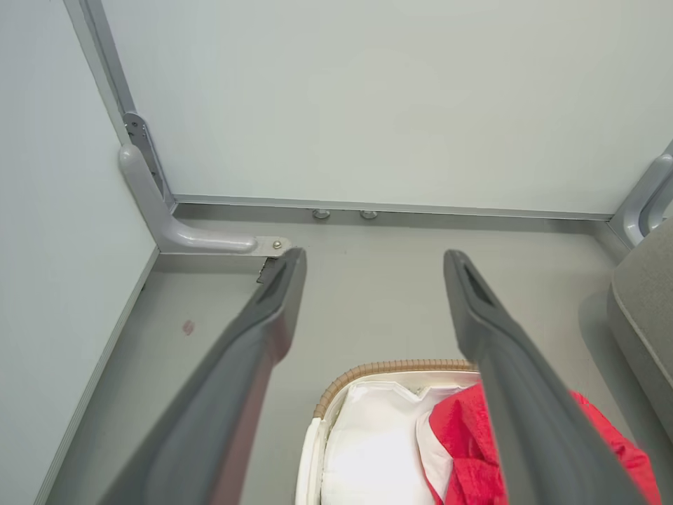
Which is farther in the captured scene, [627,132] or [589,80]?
[627,132]

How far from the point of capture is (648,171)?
0.611 metres

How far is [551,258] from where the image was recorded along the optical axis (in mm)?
700

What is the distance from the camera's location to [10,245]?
0.301 metres

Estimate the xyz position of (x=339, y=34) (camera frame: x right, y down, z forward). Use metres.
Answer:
(0.005, -0.301, 0.455)

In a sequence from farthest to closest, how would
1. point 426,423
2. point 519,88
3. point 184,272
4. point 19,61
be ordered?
point 184,272 → point 519,88 → point 426,423 → point 19,61

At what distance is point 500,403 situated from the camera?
0.067 meters

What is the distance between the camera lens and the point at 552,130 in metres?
0.554

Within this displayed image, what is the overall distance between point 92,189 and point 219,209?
360mm

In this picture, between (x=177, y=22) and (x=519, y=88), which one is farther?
(x=519, y=88)

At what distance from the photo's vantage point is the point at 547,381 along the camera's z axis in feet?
0.205

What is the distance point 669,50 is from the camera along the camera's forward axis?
17.84 inches

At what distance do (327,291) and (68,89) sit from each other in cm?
44.5

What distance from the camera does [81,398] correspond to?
0.403 metres

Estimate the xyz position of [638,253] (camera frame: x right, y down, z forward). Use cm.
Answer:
(45.8, 0.2, 46.9)

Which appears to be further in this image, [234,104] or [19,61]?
[234,104]

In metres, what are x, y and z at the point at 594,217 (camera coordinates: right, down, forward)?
(0.578, -0.078, 0.707)

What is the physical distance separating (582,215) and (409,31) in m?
0.558

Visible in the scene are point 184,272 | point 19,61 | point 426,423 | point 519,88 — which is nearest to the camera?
point 19,61

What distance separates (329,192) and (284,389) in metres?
0.353

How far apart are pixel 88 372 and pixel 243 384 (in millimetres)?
451

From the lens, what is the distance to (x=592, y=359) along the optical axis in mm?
545

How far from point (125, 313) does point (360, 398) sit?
341mm
